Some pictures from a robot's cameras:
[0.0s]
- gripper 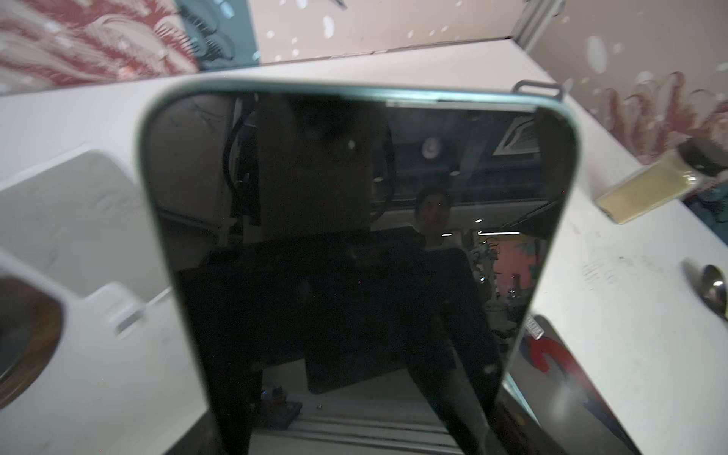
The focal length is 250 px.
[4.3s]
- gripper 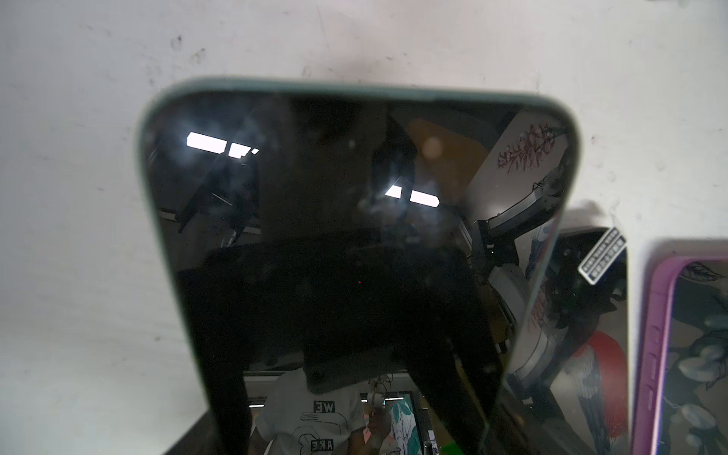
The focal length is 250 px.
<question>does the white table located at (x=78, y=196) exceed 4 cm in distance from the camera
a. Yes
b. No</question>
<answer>a. Yes</answer>
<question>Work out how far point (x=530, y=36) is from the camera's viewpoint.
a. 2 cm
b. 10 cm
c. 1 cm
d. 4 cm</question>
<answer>b. 10 cm</answer>
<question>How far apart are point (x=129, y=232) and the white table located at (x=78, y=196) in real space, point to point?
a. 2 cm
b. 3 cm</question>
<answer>a. 2 cm</answer>
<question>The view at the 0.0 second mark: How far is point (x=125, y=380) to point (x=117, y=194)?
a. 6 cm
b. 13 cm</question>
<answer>b. 13 cm</answer>
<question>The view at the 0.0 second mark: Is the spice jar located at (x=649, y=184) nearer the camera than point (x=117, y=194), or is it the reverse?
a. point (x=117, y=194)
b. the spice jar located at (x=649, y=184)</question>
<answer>a. point (x=117, y=194)</answer>
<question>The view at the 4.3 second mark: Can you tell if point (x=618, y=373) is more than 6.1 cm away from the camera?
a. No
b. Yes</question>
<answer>b. Yes</answer>
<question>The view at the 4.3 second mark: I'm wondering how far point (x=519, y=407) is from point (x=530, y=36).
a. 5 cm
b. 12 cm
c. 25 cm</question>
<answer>b. 12 cm</answer>
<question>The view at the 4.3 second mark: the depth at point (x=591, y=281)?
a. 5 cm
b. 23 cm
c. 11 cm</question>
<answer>c. 11 cm</answer>
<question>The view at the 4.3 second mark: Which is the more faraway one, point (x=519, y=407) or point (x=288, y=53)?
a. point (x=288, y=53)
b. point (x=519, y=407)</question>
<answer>a. point (x=288, y=53)</answer>
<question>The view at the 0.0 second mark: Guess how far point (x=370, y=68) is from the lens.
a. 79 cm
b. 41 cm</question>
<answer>b. 41 cm</answer>
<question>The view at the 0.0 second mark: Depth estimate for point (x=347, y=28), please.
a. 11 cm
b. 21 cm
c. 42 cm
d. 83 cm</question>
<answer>c. 42 cm</answer>
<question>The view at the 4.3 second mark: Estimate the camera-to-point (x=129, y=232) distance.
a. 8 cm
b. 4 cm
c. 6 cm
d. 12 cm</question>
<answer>a. 8 cm</answer>
